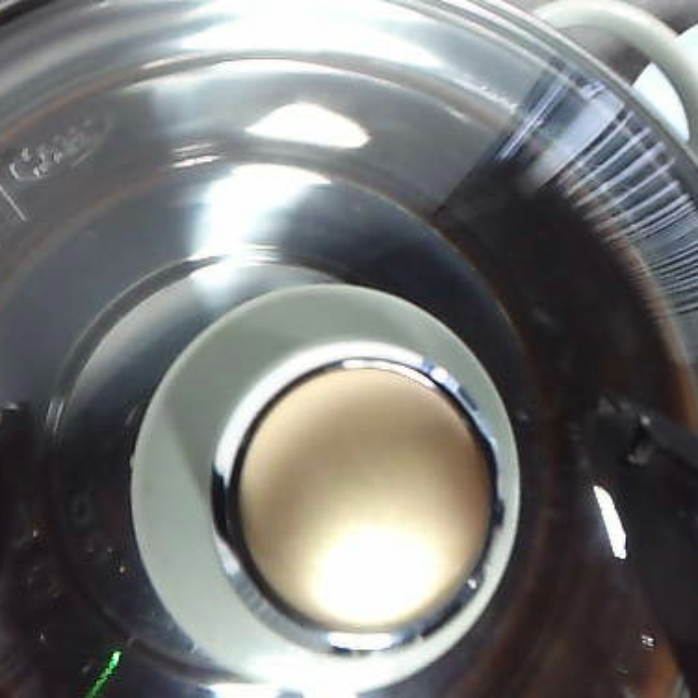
Relative to the jaws, the side-to-side position of the knob at (357, 489) is 0.005 m to the right.
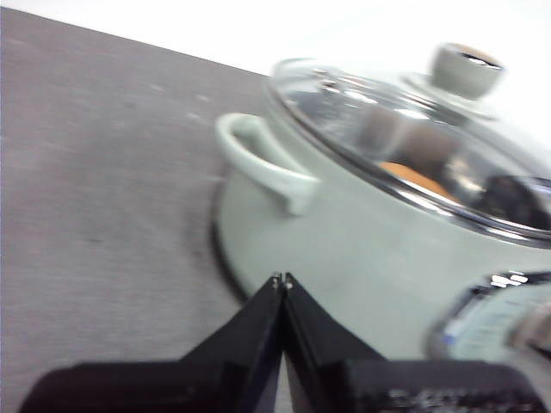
Relative to the jaws, the side-to-side position of the side handle at (263, 163) is 0.010 m to the left.
